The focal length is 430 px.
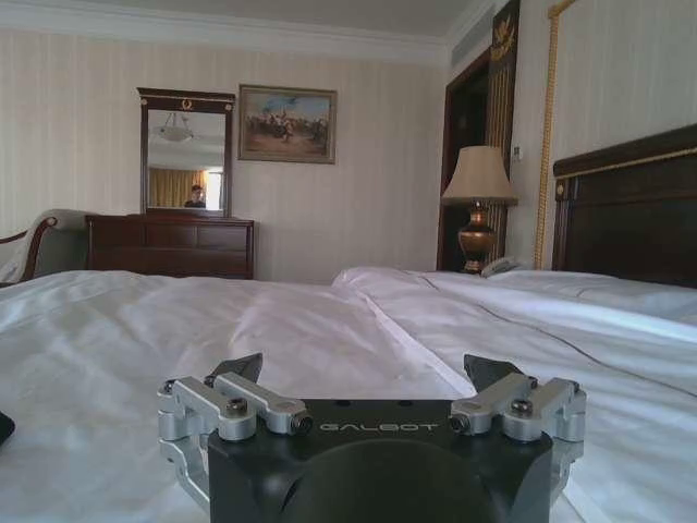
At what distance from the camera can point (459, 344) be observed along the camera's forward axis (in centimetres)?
65.4

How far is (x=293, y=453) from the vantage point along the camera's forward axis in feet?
0.36

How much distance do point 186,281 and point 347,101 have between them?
2707mm

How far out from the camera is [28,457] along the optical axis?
0.38 m

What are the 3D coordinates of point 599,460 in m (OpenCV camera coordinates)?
(0.204, 0.157, 0.338)

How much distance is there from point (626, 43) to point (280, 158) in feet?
8.26

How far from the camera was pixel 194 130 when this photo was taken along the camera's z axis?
3.44 metres

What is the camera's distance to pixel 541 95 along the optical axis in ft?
7.39

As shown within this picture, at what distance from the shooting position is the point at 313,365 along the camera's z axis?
0.64 m

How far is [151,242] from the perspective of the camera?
3052mm

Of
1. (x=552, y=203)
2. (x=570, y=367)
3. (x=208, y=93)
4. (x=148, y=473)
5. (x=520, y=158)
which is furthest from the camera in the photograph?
(x=208, y=93)

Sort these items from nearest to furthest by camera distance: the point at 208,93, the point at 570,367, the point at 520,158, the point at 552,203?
the point at 570,367, the point at 552,203, the point at 520,158, the point at 208,93

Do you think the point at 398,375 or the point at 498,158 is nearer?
the point at 398,375

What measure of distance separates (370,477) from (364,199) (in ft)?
11.99

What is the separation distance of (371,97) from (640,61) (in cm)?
231.2

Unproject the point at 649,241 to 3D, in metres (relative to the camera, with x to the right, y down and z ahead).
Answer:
(1.091, -0.082, 1.510)

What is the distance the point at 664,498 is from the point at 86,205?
12.895 ft

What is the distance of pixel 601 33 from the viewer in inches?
71.84

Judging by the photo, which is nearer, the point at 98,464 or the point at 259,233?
the point at 98,464

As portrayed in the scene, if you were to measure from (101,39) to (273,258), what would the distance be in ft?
7.20

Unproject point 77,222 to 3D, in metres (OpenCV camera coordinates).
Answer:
(-1.825, -0.285, 2.905)

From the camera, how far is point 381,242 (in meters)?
3.74

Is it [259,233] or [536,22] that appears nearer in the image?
[536,22]
